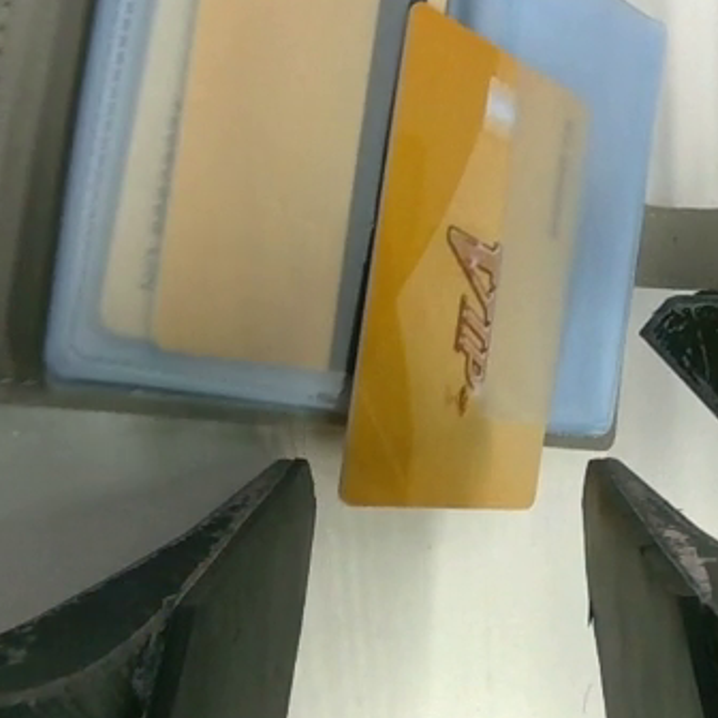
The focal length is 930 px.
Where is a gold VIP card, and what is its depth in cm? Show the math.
Pixel: (488, 127)
Opposite edges: (436, 505), (501, 53)
Size in pixels = √((501 − 436)² + (505 − 53)²) = 457 px
Real size ≈ 8.4 cm
Distance = focal length × real size / size in pixels = 930 × 8.4 / 457 = 17.1 cm
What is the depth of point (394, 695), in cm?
17.6
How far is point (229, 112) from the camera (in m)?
0.124
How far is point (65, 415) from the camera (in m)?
0.122
